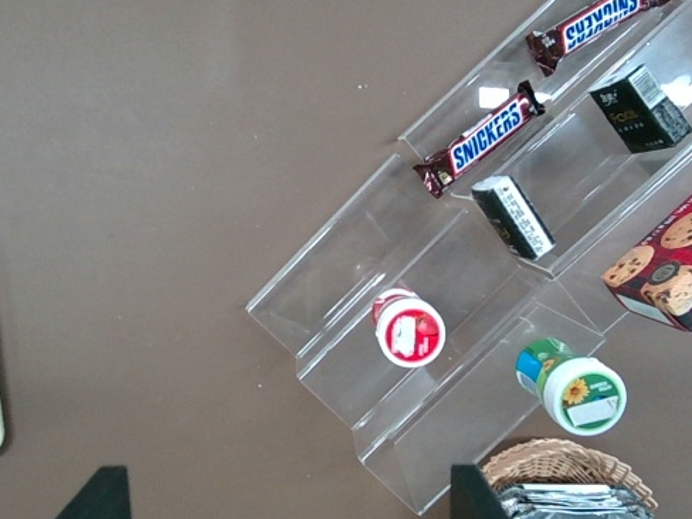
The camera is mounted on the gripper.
<question>Are the camera and pixel (x=369, y=492) separated by more than 1000 mm?</question>
<answer>Nope</answer>
<question>How far are pixel (x=118, y=209) and pixel (x=186, y=253) from each other?</question>
<answer>82 mm</answer>
<question>Which is the closer of the two, pixel (x=410, y=321) or pixel (x=379, y=149)?</question>
<answer>Pixel (x=410, y=321)</answer>
<question>What's the depth to pixel (x=270, y=264)?</question>
<answer>594 mm</answer>
<question>Estimate depth: pixel (x=426, y=379).</question>
<answer>550 mm</answer>
<question>Say the depth of pixel (x=118, y=209).</question>
<answer>579 mm</answer>
